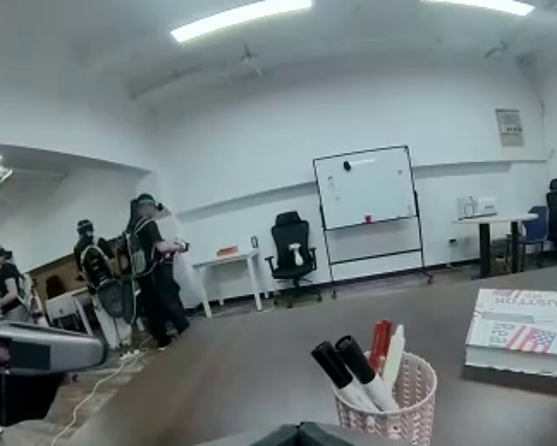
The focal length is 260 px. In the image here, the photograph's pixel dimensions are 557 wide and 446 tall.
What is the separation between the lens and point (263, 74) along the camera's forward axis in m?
3.597

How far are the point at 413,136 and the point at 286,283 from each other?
8.667 ft

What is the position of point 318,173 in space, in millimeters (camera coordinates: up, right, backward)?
(649, 508, -3393)

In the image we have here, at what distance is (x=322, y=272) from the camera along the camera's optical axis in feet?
11.280

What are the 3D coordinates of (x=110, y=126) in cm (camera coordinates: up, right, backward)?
(124.8, -201.1, -297.7)

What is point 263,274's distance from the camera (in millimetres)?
3587

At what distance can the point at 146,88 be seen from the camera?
3.460m

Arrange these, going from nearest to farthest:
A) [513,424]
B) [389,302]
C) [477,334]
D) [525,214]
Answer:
[513,424] < [477,334] < [389,302] < [525,214]

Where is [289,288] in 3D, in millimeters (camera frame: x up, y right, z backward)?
(-894, 148, -3513)

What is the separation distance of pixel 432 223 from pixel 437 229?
0.123m

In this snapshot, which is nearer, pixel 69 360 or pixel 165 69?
pixel 69 360

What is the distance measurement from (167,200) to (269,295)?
6.683ft

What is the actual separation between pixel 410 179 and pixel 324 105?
4.860 ft

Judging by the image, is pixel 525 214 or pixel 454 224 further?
pixel 454 224

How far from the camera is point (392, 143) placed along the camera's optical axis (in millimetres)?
3324

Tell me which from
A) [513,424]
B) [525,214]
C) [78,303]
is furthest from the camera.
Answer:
[78,303]

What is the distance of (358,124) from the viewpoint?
11.141 feet

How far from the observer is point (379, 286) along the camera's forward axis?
303.9 centimetres

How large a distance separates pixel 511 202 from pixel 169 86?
200.42 inches

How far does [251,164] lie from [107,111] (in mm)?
1932

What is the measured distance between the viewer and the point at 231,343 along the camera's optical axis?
53.4 cm

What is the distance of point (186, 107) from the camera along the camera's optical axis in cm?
377.3

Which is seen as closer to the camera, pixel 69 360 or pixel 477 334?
pixel 69 360
